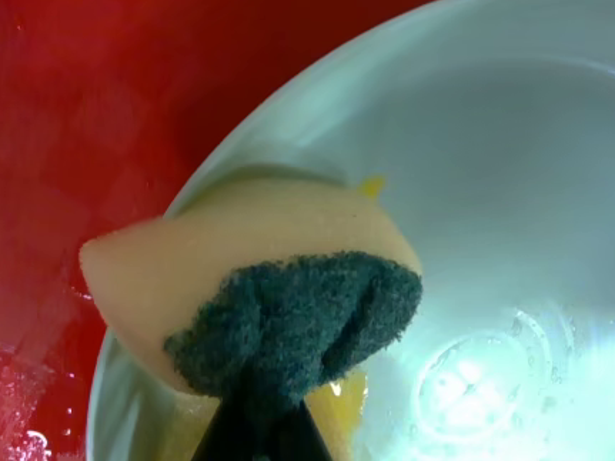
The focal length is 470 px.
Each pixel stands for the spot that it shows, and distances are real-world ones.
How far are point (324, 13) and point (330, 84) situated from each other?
15mm

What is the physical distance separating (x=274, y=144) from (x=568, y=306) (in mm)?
87

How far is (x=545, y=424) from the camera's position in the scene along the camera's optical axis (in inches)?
5.18

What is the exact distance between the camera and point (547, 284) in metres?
0.119

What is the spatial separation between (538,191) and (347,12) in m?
0.059

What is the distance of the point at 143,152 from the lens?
0.092 metres

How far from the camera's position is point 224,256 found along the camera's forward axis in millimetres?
78

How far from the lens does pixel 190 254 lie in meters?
0.078

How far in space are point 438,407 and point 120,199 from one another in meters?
0.092

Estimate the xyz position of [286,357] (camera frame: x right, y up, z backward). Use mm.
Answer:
(-4, -22, -79)

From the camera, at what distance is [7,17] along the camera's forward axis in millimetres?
79

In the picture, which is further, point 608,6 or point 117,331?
point 608,6

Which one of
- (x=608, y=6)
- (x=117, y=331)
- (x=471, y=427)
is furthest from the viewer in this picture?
(x=471, y=427)

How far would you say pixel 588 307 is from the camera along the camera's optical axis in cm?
12.4

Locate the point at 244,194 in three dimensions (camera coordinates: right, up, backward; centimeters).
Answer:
(-1.2, 0.7, -8.7)

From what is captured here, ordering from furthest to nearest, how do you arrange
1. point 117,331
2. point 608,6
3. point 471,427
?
point 471,427
point 608,6
point 117,331

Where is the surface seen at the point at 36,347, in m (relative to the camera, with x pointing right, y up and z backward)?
(-0.059, -0.026, -0.095)

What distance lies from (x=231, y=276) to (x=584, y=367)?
0.348 ft

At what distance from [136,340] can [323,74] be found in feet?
0.198

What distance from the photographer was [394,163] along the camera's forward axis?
100 mm

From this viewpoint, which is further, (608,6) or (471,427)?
(471,427)

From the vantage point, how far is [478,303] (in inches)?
4.50
